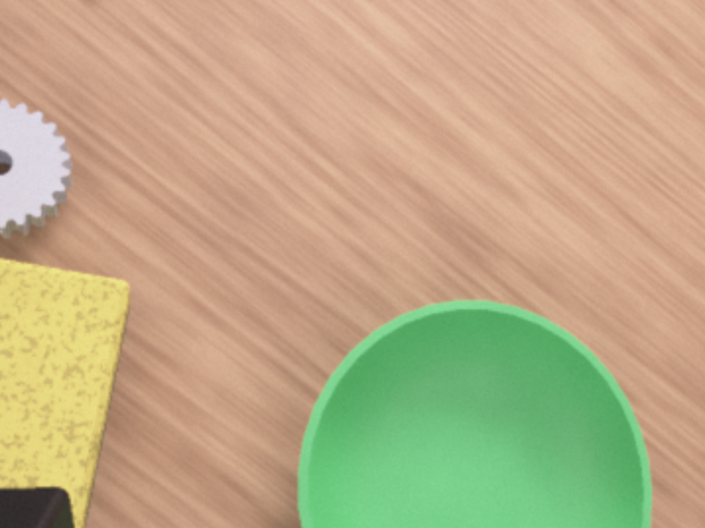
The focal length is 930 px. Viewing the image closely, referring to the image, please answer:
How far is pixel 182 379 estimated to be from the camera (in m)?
0.308

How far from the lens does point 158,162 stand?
1.067ft

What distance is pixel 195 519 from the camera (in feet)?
0.978

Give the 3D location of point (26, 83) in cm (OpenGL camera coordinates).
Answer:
(-11.0, 6.1, -32.2)

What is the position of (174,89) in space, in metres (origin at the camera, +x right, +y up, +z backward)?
(-0.063, 0.061, -0.333)

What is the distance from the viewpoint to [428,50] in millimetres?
360

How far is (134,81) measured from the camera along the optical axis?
331 millimetres

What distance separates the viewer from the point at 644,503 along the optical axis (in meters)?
0.300

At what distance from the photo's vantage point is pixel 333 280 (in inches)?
12.91

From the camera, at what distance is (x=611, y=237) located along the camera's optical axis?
14.05 inches
